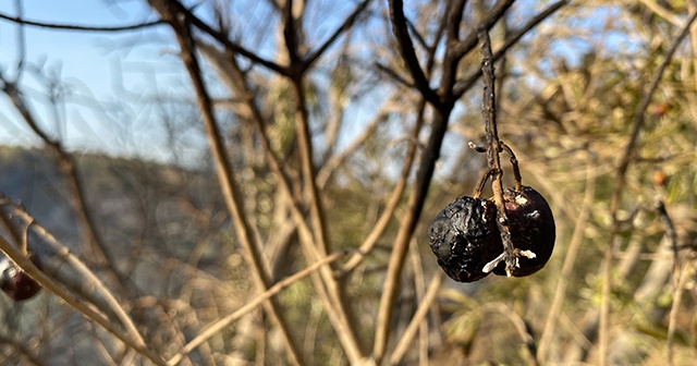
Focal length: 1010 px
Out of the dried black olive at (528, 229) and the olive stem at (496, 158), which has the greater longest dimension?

olive stem

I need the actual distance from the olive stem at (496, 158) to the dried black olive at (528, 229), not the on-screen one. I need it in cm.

2.0

